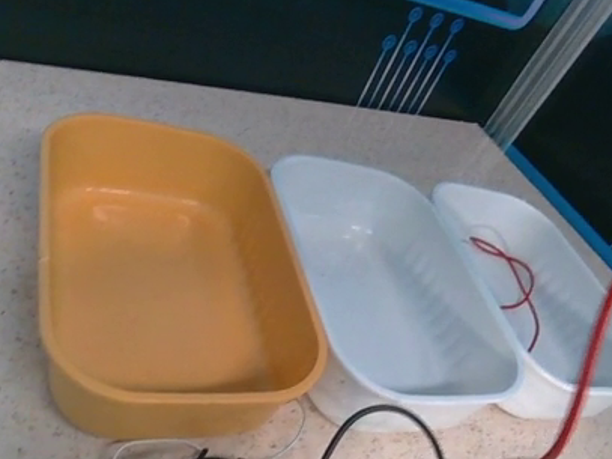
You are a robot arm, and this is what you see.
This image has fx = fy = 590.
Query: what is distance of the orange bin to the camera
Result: 15.9 inches
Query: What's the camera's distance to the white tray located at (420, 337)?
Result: 19.6 inches
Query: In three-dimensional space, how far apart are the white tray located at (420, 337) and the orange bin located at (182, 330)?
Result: 8.1 inches
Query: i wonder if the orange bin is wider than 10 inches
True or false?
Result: false
